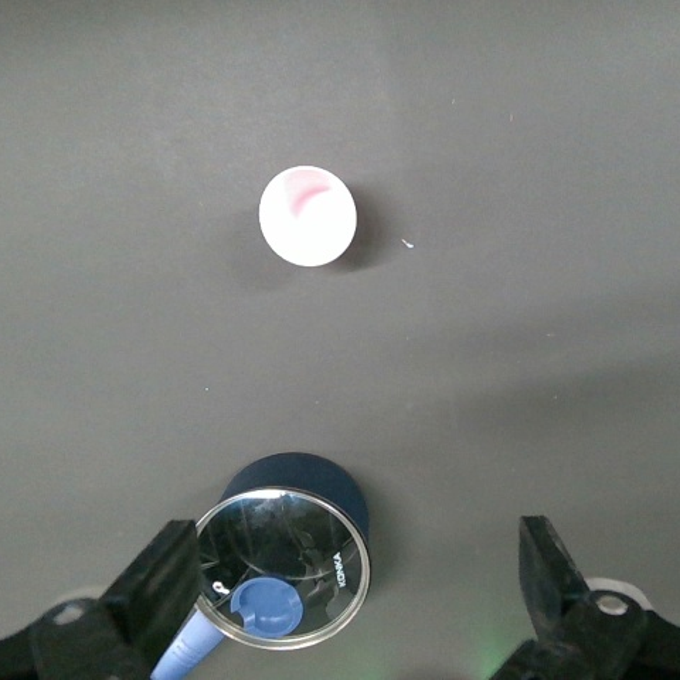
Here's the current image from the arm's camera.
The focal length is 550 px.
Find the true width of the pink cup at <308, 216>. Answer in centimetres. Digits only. 7.6
